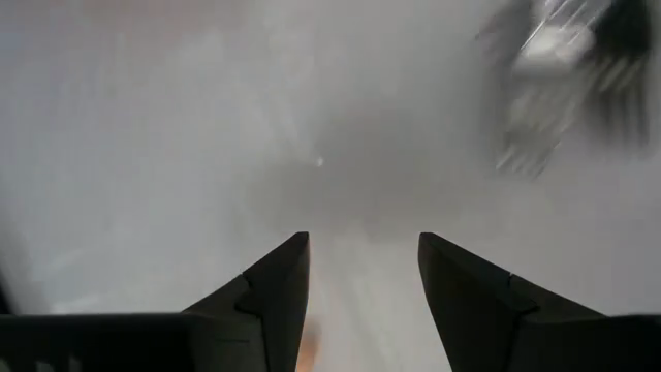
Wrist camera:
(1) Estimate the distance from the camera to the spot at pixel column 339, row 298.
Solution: 0.165 metres.
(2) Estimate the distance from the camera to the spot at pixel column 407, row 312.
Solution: 0.160 metres.
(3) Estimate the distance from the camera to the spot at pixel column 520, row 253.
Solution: 0.149 metres.
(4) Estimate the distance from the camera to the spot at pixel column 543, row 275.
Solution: 0.149 metres.
